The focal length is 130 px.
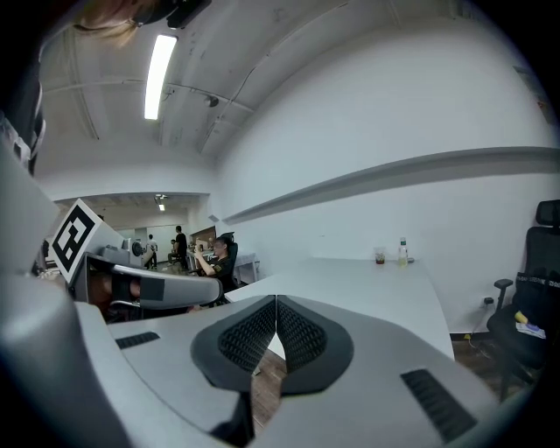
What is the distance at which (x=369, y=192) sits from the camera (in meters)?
0.94

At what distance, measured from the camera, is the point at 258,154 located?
1.70 m

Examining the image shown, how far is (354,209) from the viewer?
3.436 feet

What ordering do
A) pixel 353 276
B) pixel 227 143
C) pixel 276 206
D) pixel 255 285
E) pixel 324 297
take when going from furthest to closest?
1. pixel 227 143
2. pixel 276 206
3. pixel 255 285
4. pixel 353 276
5. pixel 324 297

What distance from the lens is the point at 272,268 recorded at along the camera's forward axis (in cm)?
194.3

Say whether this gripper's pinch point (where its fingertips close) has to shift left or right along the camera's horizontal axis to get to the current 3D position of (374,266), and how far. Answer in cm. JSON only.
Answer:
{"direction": "right", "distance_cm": 71.4}

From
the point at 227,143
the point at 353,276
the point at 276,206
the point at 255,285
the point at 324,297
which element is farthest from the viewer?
the point at 227,143

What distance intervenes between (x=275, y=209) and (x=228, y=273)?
1.00 metres

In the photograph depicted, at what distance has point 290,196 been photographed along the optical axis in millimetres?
1518

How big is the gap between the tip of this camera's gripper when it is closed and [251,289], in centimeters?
76.2

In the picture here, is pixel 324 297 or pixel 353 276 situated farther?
pixel 353 276

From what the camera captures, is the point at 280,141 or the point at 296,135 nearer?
the point at 296,135

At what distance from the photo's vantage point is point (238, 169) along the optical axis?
2130 millimetres

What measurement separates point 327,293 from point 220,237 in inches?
57.90

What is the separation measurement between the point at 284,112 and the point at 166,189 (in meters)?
2.44

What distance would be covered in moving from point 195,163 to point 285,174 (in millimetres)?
2355

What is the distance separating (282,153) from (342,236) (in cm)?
111.3

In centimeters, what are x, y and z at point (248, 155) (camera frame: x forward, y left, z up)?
(188.4, 44.9, 118.6)

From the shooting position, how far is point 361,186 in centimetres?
97.9

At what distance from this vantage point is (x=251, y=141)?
1.79m

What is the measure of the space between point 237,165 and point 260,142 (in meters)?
0.68

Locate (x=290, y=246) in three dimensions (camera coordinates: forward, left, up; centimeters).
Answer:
(164.0, -17.4, -18.6)

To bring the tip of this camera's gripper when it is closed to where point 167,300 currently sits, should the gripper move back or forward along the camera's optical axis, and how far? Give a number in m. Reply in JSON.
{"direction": "back", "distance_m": 0.020}

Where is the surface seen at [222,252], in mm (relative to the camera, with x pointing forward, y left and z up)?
(1588, 677, -263)

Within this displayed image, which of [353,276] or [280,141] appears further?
[280,141]

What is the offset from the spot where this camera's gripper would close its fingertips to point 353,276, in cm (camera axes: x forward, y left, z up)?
(62.5, -48.2, -22.8)

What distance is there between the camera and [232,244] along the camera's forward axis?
1661mm
